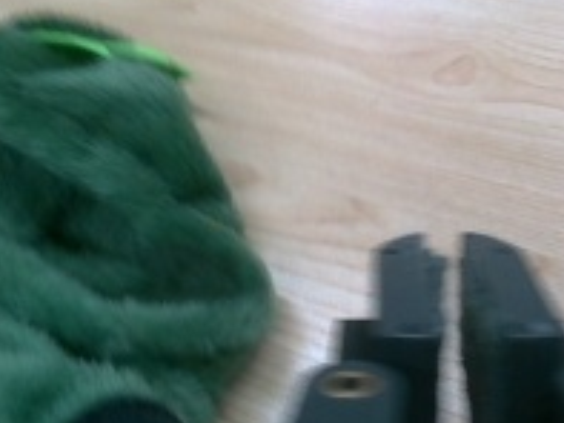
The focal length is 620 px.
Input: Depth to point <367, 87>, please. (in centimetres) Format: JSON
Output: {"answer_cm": 19.4}
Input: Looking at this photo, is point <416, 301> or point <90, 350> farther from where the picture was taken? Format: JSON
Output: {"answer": "point <90, 350>"}
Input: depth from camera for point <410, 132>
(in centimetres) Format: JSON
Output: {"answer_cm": 17.8}
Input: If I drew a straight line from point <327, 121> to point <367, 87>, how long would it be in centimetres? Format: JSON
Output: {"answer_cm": 1.8}
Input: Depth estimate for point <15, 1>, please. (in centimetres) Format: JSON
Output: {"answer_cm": 27.5}
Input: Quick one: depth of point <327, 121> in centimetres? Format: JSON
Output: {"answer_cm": 18.9}
